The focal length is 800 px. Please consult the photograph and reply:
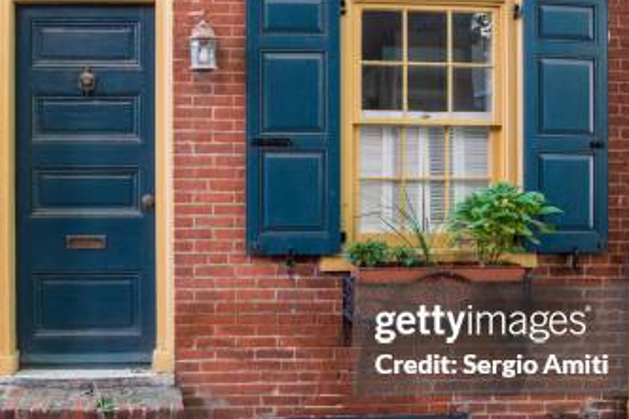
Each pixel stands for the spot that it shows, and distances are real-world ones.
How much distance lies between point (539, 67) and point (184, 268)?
2.47 m

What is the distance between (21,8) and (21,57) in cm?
30

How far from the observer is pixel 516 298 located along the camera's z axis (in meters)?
4.87

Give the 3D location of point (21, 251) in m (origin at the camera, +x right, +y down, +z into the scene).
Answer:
(-1.78, 0.25, 4.77)

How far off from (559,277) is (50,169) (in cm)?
320

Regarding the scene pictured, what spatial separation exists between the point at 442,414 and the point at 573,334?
0.96 meters

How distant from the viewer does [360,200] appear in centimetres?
501

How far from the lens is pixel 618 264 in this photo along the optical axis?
5.19m

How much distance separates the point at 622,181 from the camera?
5.20 m

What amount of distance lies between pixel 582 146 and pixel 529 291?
0.94 m

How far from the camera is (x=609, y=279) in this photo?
204 inches

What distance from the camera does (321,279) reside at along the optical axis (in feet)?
15.9

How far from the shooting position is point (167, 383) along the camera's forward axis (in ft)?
15.3

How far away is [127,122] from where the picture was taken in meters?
4.85

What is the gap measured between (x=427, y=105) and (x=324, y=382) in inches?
71.7

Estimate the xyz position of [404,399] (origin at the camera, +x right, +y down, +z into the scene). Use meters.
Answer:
(0.53, 1.14, 4.89)

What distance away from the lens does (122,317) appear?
192 inches

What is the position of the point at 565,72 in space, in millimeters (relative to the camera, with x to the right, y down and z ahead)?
(1522, -832, 5055)
